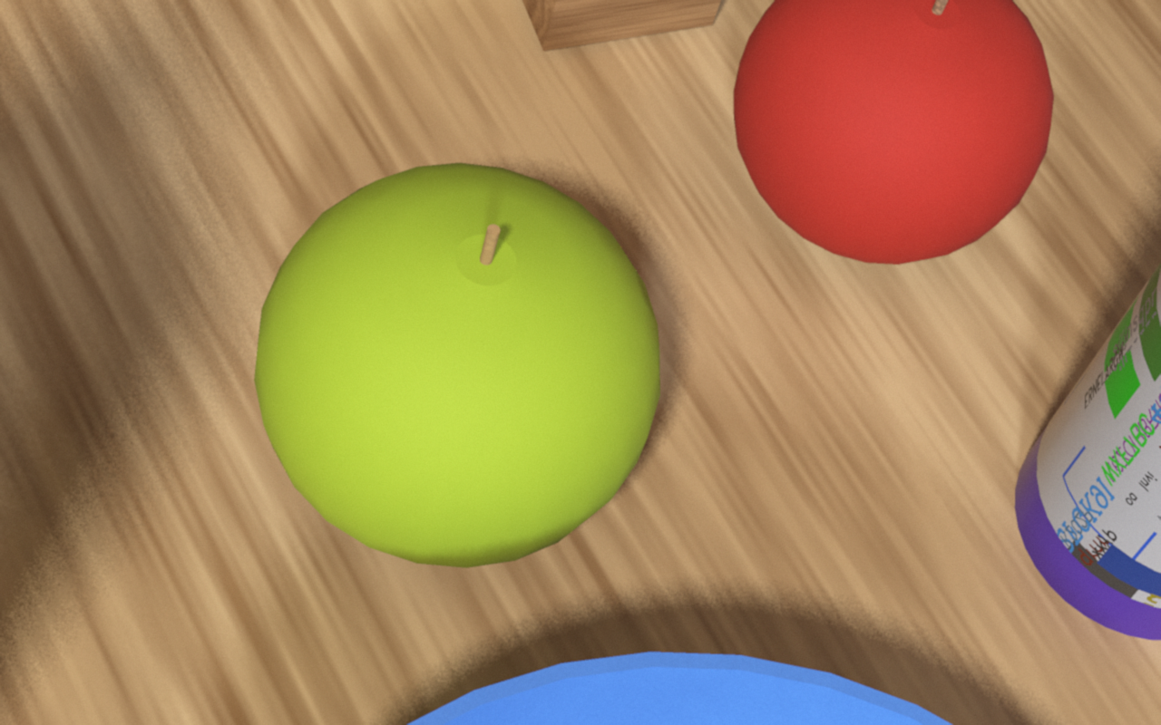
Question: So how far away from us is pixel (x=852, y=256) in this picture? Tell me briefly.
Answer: Maybe 53.1 centimeters.

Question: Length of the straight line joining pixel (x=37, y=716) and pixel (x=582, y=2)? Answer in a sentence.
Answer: They're about 22.0 centimeters apart.

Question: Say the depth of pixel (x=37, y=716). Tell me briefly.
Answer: Roughly 45.2 centimeters.

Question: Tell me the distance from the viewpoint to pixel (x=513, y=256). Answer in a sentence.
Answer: It's 43.8 centimeters away.

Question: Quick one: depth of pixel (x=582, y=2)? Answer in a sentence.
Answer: The depth is 55.5 centimeters.

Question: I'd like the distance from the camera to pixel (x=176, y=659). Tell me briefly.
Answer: 46.4 centimeters.

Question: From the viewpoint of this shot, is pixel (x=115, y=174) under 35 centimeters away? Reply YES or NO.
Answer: NO.

